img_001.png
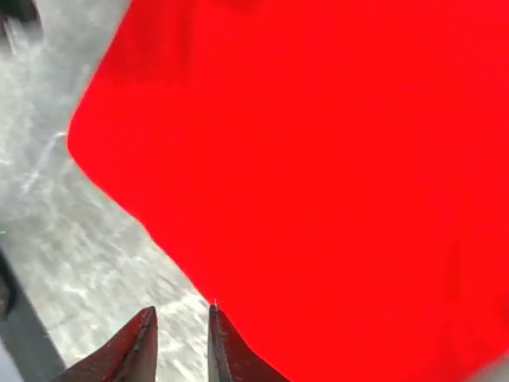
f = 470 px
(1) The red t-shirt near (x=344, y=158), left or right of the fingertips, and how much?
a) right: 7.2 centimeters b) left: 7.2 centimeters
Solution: a)
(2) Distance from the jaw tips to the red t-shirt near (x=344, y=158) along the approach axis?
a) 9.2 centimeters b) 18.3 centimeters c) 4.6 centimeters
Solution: a)
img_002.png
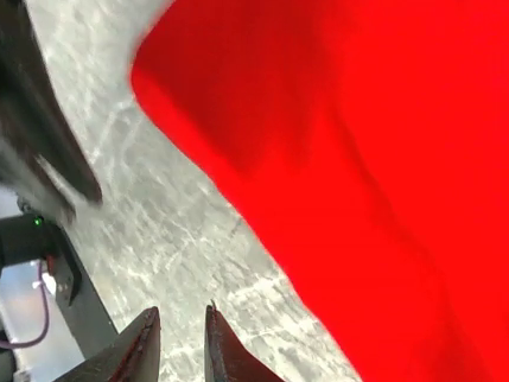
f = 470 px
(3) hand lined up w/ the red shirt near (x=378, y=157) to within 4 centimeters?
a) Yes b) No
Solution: b)
